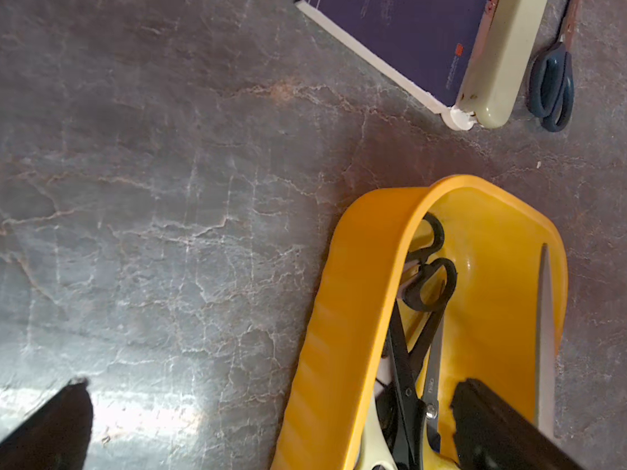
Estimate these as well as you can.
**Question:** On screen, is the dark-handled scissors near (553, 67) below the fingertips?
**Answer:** No.

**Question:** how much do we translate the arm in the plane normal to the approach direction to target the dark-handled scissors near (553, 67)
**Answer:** To aim the arm at the dark-handled scissors near (553, 67), jog it 25.0 cm to the right and 2.6 cm up.

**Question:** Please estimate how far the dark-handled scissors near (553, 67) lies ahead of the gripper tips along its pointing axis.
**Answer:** Ignoring sideways offset, the dark-handled scissors near (553, 67) are ahead of the fingertips along the approach axis by 28.1 cm.

